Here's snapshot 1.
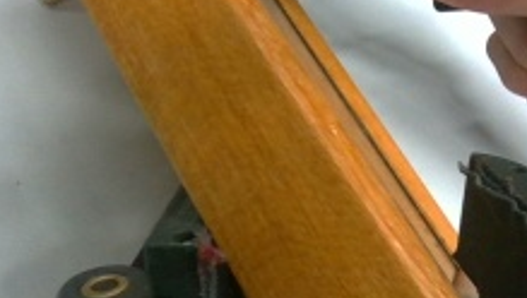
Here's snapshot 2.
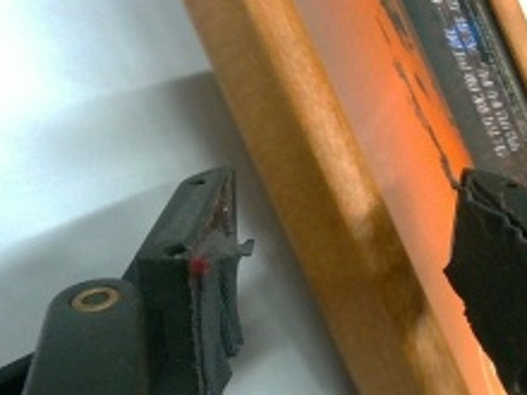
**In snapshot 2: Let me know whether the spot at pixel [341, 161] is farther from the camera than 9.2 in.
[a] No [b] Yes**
[a]

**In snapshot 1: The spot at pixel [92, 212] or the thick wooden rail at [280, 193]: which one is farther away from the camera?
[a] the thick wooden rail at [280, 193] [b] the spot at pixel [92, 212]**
[b]

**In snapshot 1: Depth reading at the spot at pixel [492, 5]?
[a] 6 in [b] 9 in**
[a]

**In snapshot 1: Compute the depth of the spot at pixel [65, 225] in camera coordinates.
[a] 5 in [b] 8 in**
[a]

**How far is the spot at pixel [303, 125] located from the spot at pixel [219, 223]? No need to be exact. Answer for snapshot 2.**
1 in

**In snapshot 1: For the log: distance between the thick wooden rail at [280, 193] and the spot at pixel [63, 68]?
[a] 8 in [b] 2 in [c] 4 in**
[c]

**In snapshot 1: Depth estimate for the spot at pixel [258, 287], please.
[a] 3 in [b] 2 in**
[a]

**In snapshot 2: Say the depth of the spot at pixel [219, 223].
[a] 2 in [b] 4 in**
[b]

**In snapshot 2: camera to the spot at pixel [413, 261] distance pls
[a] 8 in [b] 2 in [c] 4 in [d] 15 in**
[c]

